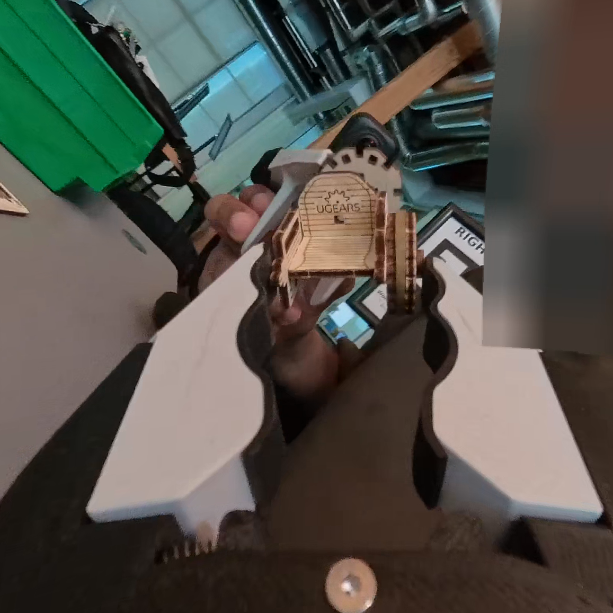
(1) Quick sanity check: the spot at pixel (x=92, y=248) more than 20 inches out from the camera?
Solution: nope
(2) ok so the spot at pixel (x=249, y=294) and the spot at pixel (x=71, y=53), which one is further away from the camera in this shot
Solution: the spot at pixel (x=71, y=53)
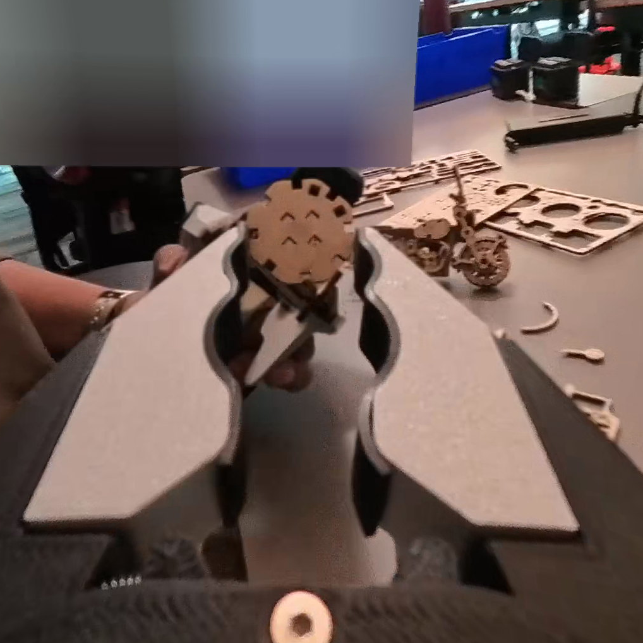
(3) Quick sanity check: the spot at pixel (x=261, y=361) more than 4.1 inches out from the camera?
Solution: yep
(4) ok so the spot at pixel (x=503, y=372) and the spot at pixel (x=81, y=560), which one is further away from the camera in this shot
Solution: the spot at pixel (x=503, y=372)
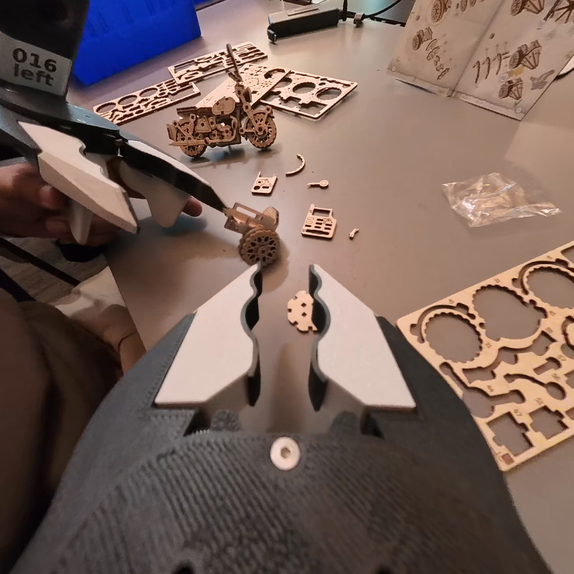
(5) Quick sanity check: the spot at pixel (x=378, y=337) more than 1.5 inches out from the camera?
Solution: yep
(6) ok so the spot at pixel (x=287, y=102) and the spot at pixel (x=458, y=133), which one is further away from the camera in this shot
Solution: the spot at pixel (x=287, y=102)
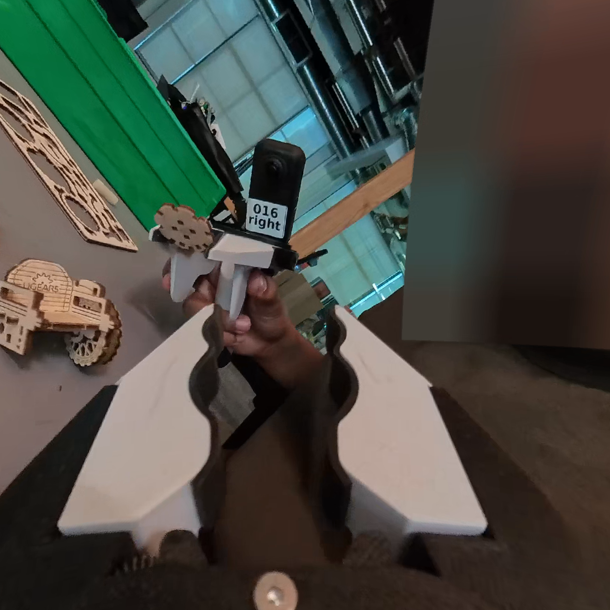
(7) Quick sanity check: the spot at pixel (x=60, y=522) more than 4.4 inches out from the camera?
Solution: nope
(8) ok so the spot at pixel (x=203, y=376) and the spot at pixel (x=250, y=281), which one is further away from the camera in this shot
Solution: the spot at pixel (x=250, y=281)
